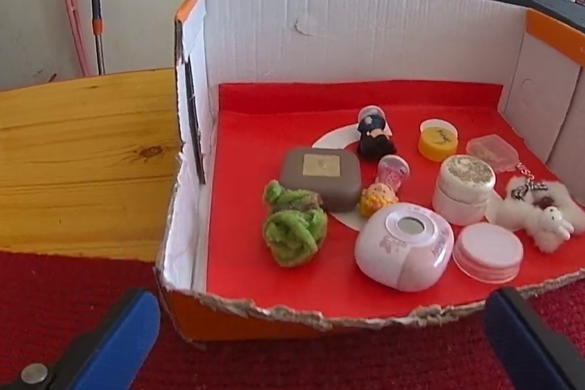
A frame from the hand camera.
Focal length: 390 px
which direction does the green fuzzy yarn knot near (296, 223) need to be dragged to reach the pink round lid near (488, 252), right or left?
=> Right
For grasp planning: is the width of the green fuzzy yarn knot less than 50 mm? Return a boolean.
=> True
